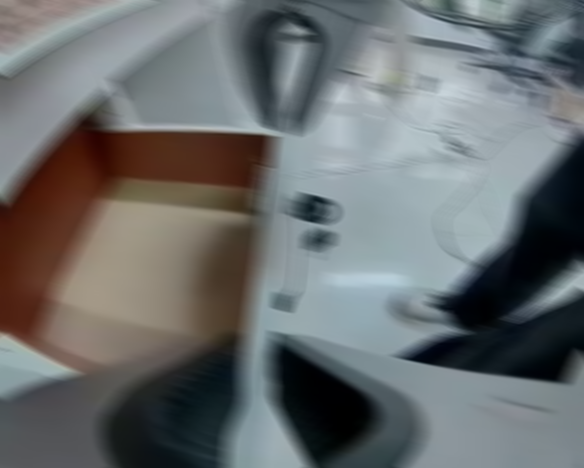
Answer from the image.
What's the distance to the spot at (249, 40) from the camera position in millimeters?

144

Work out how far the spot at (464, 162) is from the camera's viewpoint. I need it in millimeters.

1028

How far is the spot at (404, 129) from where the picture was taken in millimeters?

1169

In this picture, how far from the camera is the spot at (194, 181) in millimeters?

308

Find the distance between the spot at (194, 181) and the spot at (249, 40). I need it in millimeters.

209

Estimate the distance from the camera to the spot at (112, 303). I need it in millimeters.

204

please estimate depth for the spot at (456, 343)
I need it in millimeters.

398

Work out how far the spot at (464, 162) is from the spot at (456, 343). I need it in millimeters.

980

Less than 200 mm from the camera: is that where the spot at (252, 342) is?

yes

